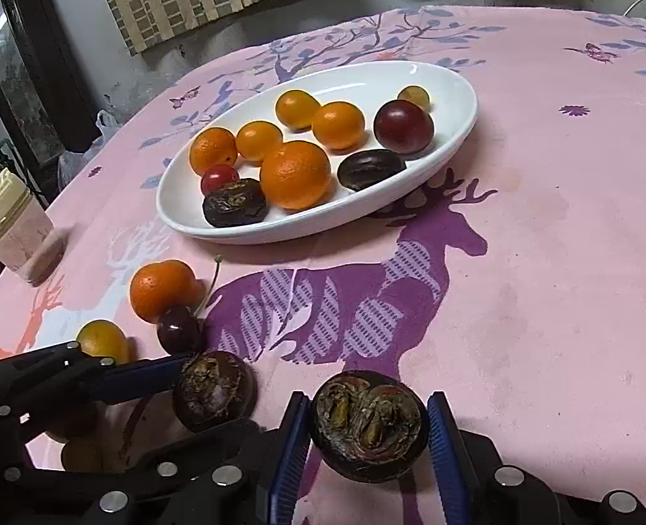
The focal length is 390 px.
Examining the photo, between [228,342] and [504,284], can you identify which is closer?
[504,284]

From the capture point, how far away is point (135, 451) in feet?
0.566

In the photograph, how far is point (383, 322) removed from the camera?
0.580ft

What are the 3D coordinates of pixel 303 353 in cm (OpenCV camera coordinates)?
(-1.0, 4.3, 18.5)

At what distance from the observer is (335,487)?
5.23 inches

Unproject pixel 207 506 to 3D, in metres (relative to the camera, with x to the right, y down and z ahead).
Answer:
(-0.024, 0.047, 0.063)

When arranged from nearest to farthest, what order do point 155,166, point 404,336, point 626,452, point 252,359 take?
point 626,452 → point 404,336 → point 252,359 → point 155,166

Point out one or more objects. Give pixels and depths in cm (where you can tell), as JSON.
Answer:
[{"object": "lidded jar", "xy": [13, 228]}, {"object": "white oval plate", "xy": [305, 227], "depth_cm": 20.6}]

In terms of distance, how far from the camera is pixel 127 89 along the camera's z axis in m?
1.371

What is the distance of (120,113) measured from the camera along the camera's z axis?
119.8 centimetres

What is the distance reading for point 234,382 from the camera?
165 millimetres

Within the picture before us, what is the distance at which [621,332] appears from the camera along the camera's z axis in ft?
0.425

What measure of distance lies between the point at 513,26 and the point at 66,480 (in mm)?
653

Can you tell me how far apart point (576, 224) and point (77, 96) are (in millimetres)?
1771

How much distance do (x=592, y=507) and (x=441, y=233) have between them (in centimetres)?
16.3

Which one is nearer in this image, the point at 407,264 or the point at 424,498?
the point at 424,498

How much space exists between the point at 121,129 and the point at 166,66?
850 mm

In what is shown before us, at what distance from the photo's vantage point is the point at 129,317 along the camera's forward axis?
9.83 inches
